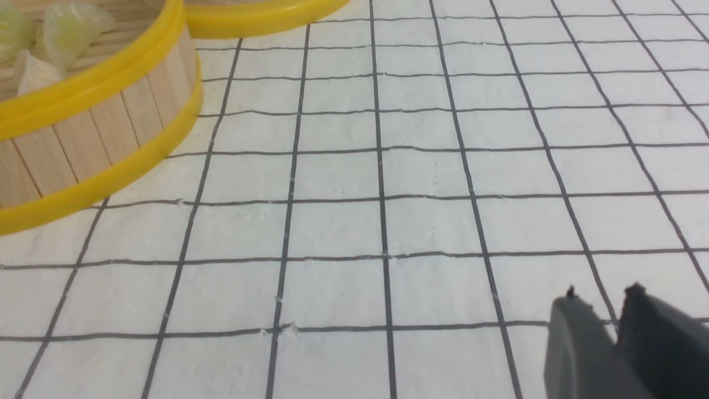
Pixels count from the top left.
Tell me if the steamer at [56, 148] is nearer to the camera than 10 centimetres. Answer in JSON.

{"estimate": false}

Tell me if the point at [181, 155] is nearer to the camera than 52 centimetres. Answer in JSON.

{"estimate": true}

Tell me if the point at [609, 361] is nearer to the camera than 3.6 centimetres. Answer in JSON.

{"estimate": false}

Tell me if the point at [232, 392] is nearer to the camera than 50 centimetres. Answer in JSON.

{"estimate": true}

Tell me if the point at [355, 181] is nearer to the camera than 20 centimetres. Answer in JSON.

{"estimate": false}

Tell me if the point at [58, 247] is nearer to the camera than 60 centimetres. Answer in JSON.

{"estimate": true}

